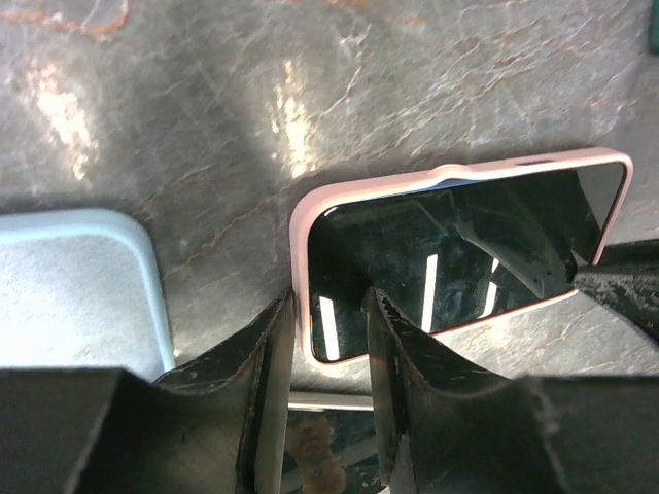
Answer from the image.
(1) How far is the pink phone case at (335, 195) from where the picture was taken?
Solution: The depth is 12.9 cm.
